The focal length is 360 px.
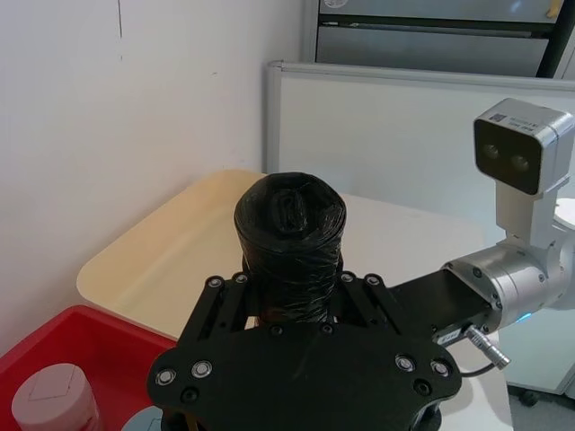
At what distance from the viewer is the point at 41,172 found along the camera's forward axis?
0.377 meters

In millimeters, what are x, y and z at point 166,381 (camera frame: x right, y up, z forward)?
(-37, -51, 109)

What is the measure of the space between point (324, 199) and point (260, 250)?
0.113ft

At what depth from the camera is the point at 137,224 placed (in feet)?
1.778

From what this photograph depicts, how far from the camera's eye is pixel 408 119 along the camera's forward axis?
82.1 centimetres

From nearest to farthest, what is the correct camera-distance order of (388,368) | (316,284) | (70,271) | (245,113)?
(388,368) → (316,284) → (70,271) → (245,113)

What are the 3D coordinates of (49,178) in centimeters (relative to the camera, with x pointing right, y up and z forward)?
(-26.2, 4.3, 38.7)

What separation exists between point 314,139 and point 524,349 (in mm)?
906

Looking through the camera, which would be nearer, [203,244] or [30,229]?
[30,229]

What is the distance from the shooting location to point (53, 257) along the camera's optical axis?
414 millimetres

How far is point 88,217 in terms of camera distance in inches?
17.76

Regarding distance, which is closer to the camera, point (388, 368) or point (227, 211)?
point (388, 368)

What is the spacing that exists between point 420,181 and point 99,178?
2.339 feet

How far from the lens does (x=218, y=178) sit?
684mm

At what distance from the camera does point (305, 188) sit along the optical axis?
0.152 metres

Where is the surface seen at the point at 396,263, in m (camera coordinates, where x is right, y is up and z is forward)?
(0.191, -0.081, 0.614)

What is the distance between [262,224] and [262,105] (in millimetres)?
801

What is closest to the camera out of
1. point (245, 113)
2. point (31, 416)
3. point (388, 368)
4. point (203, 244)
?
point (388, 368)

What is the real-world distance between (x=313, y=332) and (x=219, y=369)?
34mm

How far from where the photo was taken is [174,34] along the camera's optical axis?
0.523 meters

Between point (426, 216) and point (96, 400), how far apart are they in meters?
0.663

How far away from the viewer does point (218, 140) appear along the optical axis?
722 mm
